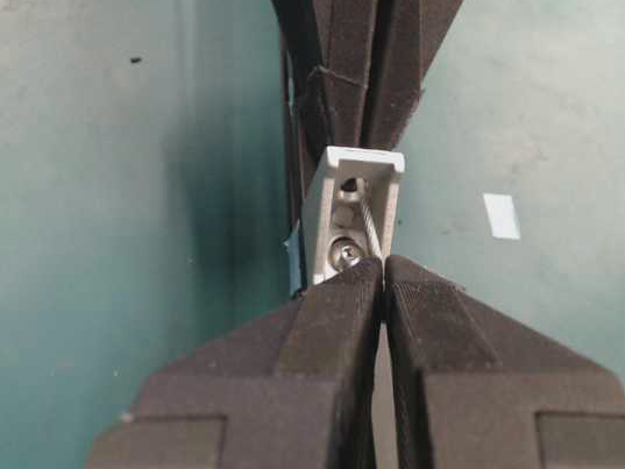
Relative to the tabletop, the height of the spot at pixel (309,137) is 2 inches.
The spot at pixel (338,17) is 3 inches above the tabletop.
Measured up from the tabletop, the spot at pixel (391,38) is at 3 inches.
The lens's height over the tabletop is 8 inches.
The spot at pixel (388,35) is 3 inches above the tabletop.
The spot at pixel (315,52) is 3 inches above the tabletop.
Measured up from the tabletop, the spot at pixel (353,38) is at 3 inches.
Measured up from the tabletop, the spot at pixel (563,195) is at 0 inches.
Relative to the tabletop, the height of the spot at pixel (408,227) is 0 inches.
